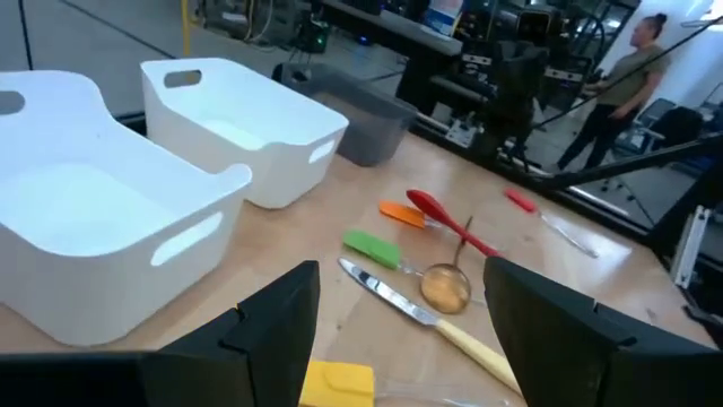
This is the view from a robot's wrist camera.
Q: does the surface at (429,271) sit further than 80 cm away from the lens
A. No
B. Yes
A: A
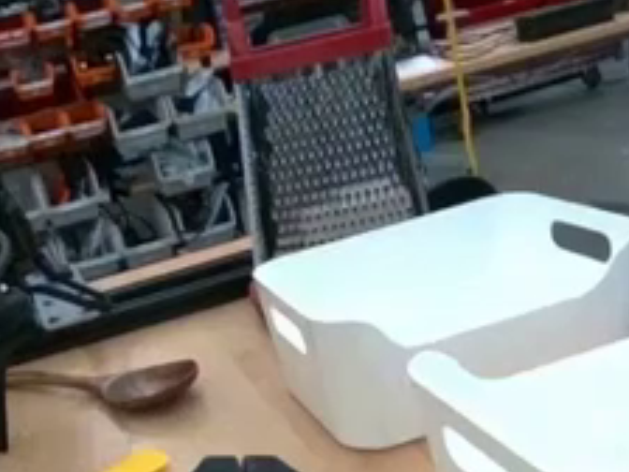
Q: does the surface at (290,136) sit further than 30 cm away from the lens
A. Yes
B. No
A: A
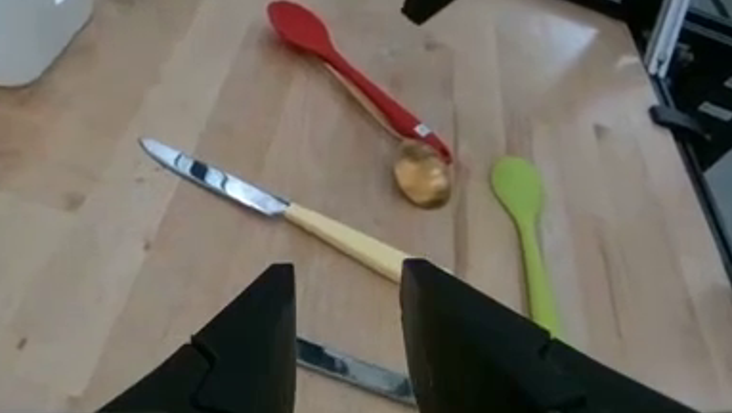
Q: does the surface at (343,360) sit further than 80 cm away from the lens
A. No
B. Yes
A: A
